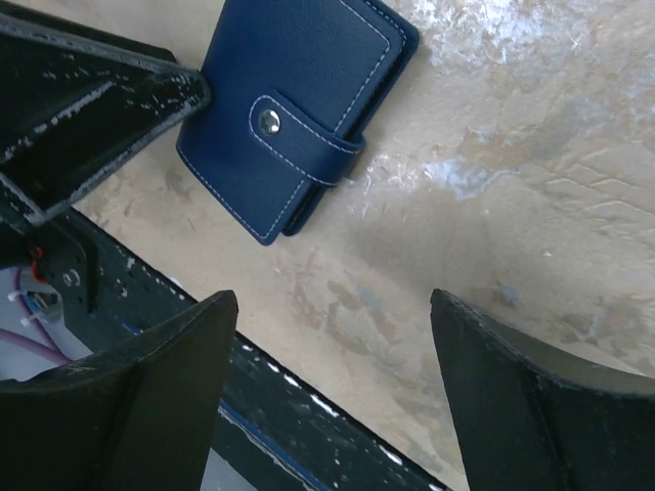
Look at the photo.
depth diff pixel (x=364, y=308) - pixel (x=497, y=365): 9.8 cm.
depth reading for pixel (x=467, y=190): 14.6 cm.
estimated 3D distance, pixel (x=368, y=286) to pixel (x=364, y=308): 1.2 cm.
pixel (x=368, y=286) distance from viewpoint: 18.2 cm.
